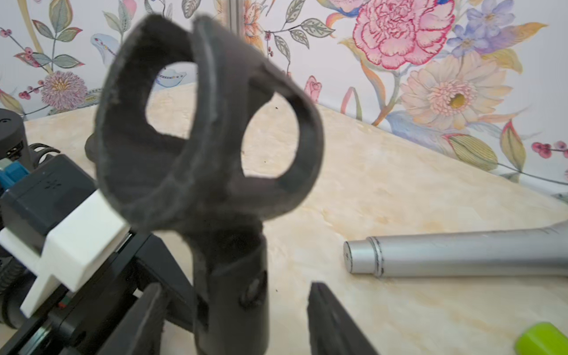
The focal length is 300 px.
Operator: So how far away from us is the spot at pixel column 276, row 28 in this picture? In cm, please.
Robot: Its depth is about 68.0 centimeters.
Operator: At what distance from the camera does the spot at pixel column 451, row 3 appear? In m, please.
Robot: Close to 0.430 meters.
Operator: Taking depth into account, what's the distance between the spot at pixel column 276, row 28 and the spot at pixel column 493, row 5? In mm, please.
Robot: It comes to 415 millimeters.
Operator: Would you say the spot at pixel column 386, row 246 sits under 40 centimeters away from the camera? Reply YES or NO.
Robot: YES
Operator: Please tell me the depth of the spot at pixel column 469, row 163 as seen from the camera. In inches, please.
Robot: About 19.7 inches from the camera.
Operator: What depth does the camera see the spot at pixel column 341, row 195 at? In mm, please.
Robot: Roughly 390 millimeters from the viewpoint.
